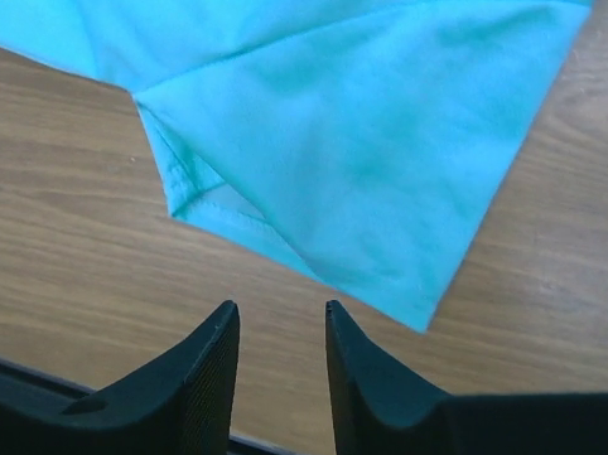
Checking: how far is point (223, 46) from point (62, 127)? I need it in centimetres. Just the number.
11.5
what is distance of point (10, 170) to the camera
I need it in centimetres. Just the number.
26.9
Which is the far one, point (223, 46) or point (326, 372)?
point (326, 372)
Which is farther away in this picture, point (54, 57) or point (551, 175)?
point (54, 57)
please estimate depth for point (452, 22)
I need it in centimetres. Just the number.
17.5
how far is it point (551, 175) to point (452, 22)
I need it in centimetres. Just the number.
7.2
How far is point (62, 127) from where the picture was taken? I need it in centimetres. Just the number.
25.4
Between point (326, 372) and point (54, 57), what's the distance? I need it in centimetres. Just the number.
19.5
